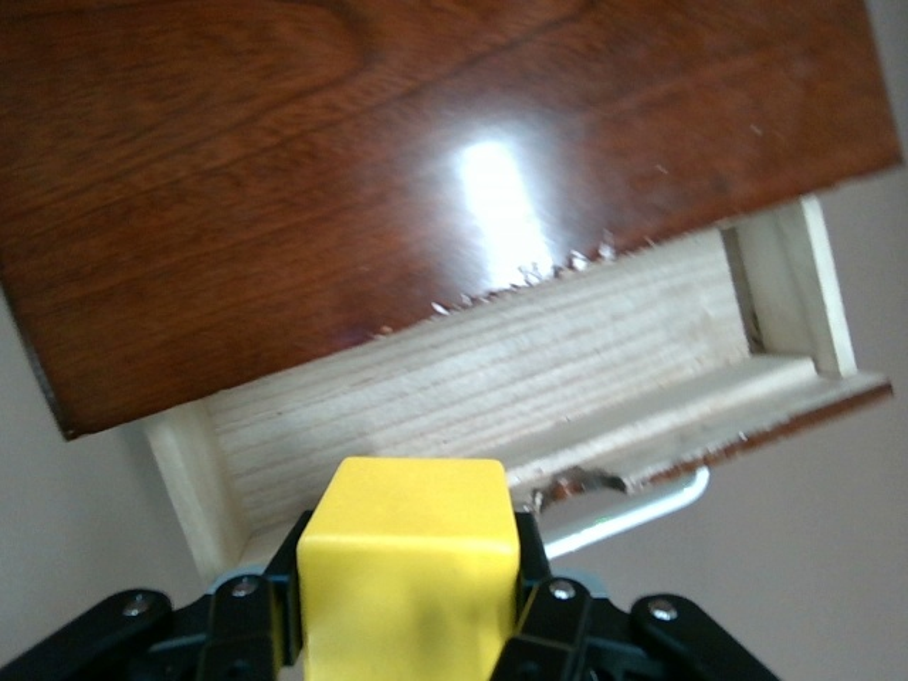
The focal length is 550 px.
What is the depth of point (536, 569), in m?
0.125
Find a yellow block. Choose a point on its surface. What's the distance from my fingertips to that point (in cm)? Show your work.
Where the fingertips would meet: pixel (421, 542), depth ≈ 16.4 cm
Yellow block: pixel (407, 552), depth ≈ 12.1 cm
Ahead = object depth - fingertip depth = 12.1 - 16.4 = -4.3 cm
Right of the fingertips ≈ 0.0 cm
Down from the fingertips ≈ -1.3 cm
Total distance = sqrt(ahead^2 + right^2 + down^2) = sqrt((-4.3)^2 + 0.0^2 + (-1.3)^2) = 4.5 cm
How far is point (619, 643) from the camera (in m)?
0.105
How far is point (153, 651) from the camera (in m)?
0.104
